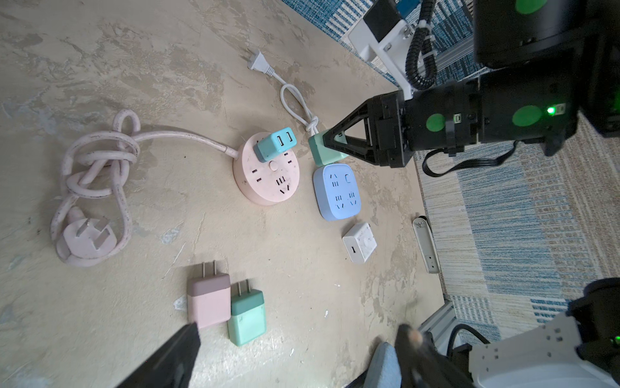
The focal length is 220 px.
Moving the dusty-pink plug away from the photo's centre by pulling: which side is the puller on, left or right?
Left.
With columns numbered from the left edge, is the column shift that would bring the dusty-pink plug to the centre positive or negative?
Positive.
